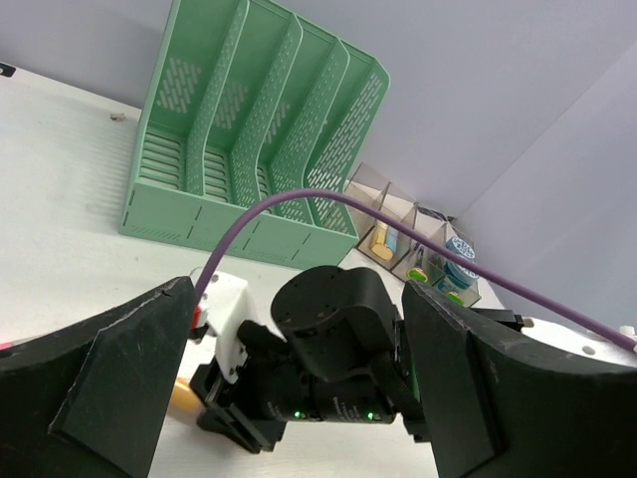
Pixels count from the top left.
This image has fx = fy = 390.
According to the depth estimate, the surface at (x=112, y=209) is fifty-two centimetres from the camera.
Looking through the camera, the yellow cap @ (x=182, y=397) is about thirty-eight centimetres away.
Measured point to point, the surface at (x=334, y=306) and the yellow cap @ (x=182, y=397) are twenty-four centimetres apart.
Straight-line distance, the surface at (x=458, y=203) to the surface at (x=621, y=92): forty-two centimetres.
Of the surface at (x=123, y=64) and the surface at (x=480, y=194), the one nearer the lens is the surface at (x=123, y=64).
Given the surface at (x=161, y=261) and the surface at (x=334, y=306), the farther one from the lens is the surface at (x=161, y=261).
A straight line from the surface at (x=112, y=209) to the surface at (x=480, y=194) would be ninety-two centimetres long.
